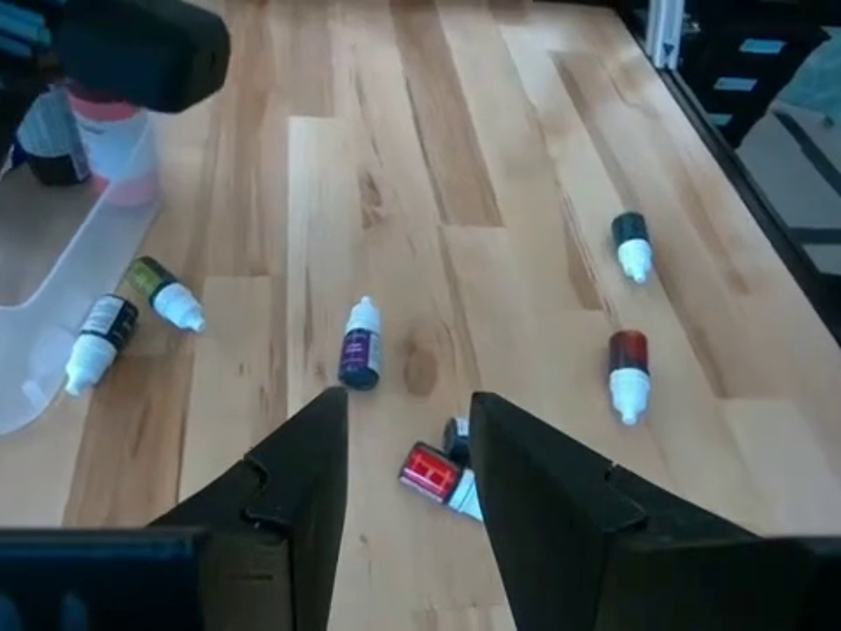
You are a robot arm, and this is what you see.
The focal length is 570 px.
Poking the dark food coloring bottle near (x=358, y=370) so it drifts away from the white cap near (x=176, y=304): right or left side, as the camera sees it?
Left

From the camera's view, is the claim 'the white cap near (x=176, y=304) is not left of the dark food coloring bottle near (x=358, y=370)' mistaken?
Yes

